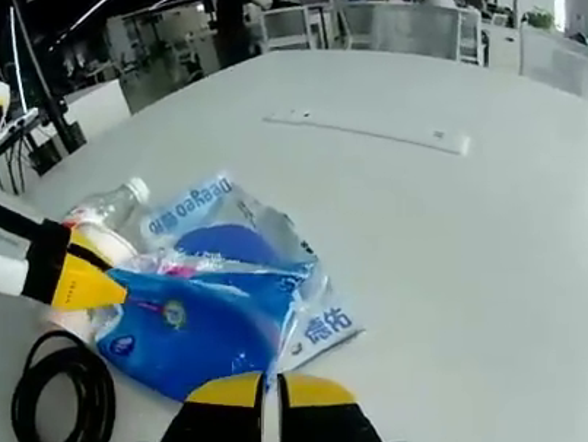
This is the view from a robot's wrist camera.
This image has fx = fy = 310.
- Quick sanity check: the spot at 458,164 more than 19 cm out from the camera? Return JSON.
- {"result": true}
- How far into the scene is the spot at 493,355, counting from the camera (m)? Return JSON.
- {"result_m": 0.148}
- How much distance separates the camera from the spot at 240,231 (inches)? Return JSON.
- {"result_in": 9.7}
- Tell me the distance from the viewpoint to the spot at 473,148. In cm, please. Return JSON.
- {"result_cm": 32.9}
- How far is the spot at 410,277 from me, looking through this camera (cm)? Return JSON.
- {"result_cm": 20.5}
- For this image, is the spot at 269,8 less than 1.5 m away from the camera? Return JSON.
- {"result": false}
